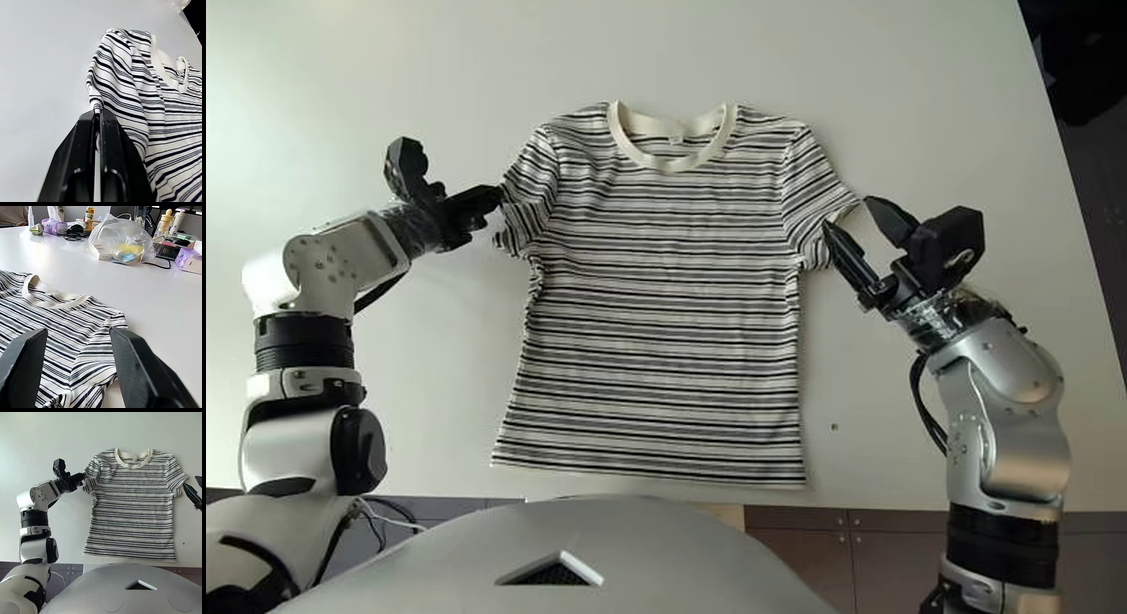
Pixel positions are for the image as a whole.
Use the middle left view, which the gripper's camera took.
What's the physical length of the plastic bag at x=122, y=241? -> ~273 mm
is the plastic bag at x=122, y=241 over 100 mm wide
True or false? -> true
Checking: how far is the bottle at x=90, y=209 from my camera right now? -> ~1024 mm
